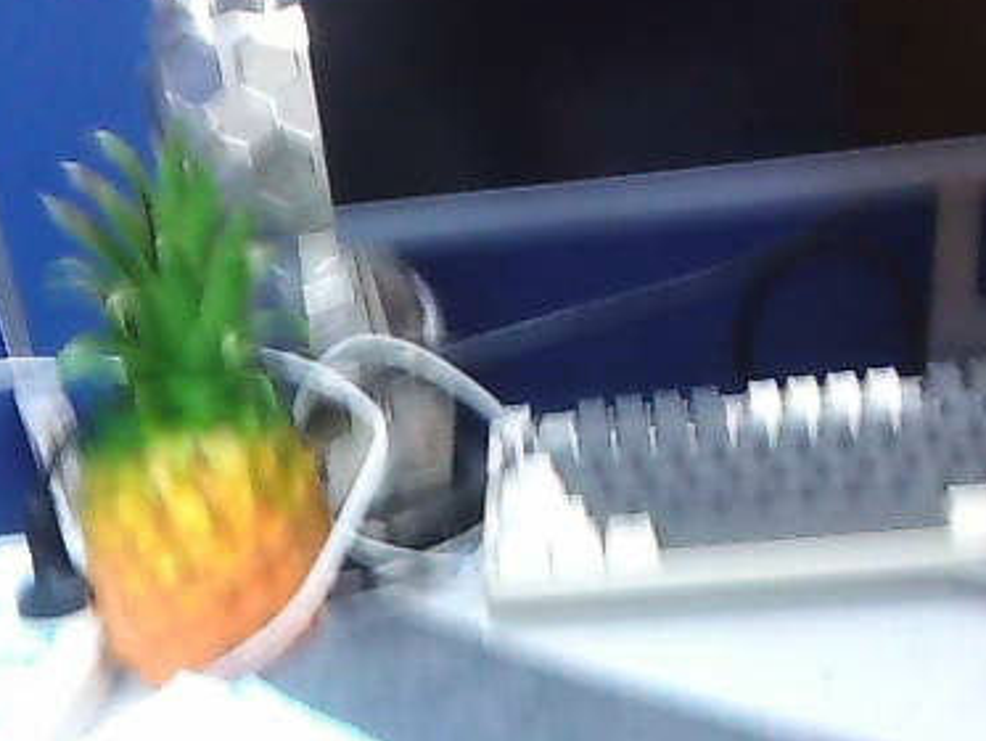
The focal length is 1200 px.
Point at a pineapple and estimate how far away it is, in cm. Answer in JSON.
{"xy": [204, 517], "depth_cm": 45.9}
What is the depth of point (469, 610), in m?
0.547
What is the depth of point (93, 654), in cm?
49.3
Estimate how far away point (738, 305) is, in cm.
63.8
